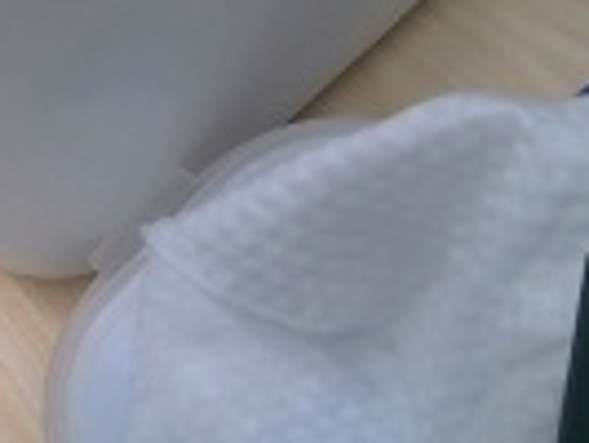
**Question:** please estimate depth for the wipe @ (471, 307)
**Answer:** 12.6cm.

**Question:** Where along the depth axis is the spot at (183, 268), counting from the camera?
**Answer:** 15.0cm.

**Question:** Which is nearer to us in this shot, the spot at (192, 245) or the spot at (555, 24)?
**Answer:** The spot at (192, 245).

**Question:** How far back from the lens is the spot at (121, 33)?
**Answer:** 16.7cm.

**Question:** What is the true 3D distance from the wipe @ (471, 307) to the spot at (369, 418)?
**Answer:** 2.9cm.

**Question:** Along the viewing direction, how far away is the spot at (245, 334)?
**Answer:** 15.0cm.

**Question:** depth from camera for the spot at (369, 418)
**Answer:** 14.5cm.

**Question:** Guess how far the spot at (281, 259) is from the lens.
**Answer:** 14.3cm.

